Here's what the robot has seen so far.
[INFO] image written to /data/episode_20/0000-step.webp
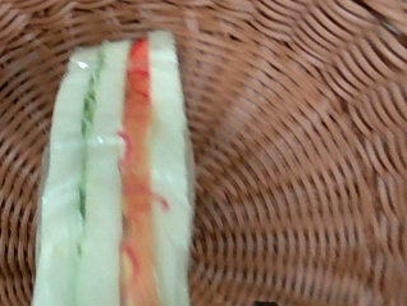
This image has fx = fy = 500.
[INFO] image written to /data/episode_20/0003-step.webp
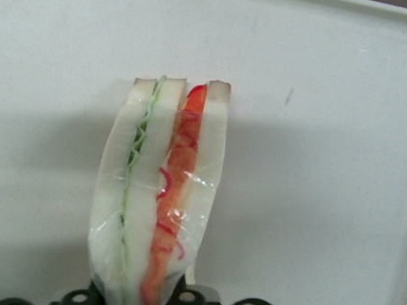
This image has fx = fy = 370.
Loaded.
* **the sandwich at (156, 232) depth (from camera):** 12.2 cm
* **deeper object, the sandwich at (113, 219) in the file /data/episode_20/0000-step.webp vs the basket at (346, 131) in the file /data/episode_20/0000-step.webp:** the basket
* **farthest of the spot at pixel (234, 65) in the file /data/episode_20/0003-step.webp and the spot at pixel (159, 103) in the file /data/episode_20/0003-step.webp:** the spot at pixel (234, 65) in the file /data/episode_20/0003-step.webp
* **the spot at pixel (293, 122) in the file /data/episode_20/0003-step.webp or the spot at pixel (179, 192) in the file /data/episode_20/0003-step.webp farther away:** the spot at pixel (293, 122) in the file /data/episode_20/0003-step.webp
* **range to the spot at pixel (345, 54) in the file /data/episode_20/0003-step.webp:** 20.9 cm
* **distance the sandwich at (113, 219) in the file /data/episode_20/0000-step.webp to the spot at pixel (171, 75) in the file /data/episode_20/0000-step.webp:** 5.9 cm
